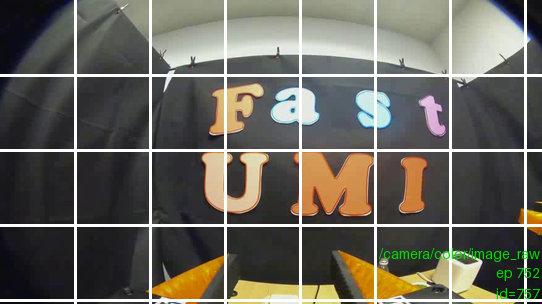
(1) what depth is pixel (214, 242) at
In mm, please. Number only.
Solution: 833
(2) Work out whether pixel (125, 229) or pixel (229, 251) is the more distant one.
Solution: pixel (229, 251)
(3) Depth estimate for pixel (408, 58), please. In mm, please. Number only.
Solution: 954
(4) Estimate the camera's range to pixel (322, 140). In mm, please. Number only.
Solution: 851
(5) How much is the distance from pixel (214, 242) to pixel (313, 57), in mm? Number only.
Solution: 1203
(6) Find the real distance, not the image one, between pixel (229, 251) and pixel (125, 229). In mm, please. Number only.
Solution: 510
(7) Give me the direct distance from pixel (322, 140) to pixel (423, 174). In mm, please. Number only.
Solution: 539
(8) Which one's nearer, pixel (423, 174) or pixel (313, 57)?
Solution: pixel (423, 174)
